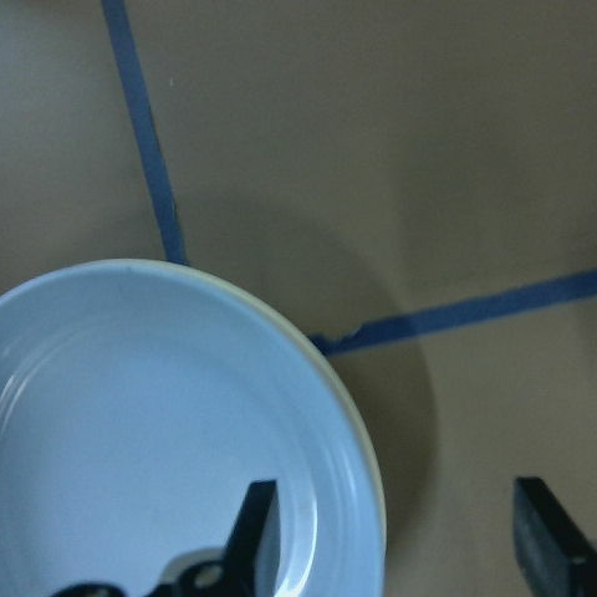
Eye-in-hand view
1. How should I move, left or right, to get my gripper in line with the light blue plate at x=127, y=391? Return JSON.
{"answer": "left"}
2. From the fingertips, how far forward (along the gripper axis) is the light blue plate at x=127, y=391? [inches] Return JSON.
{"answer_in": 3.6}
